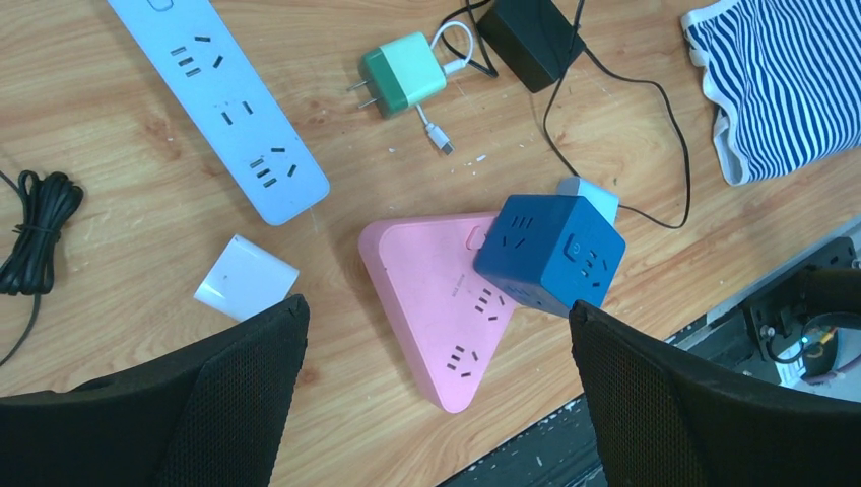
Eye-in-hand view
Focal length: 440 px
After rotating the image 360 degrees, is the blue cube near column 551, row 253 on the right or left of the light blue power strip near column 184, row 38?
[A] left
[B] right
B
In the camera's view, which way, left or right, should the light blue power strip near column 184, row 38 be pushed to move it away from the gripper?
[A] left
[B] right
A
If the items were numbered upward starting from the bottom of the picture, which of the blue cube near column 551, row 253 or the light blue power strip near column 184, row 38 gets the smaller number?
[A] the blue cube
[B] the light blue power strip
A
